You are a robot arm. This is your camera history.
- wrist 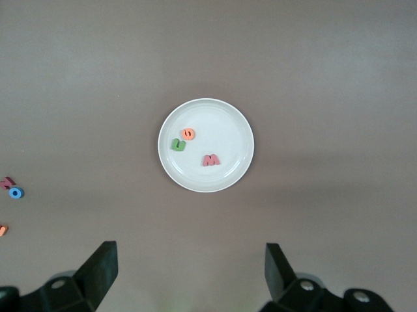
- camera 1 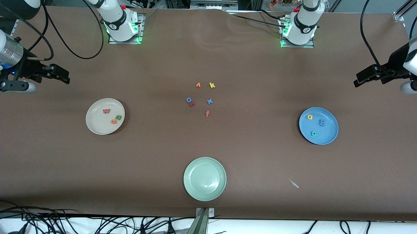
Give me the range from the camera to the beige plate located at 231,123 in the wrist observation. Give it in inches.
~20.7 inches
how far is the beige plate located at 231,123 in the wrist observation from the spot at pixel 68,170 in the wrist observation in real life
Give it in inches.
~14.5 inches
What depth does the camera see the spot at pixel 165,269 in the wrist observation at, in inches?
~24.0 inches
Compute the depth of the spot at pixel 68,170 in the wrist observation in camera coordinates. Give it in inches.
~21.6 inches
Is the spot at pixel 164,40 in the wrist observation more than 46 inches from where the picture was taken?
nope
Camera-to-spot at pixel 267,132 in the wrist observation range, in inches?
~21.3 inches
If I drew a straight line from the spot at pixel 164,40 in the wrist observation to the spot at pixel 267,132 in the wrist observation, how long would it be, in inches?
~11.1 inches
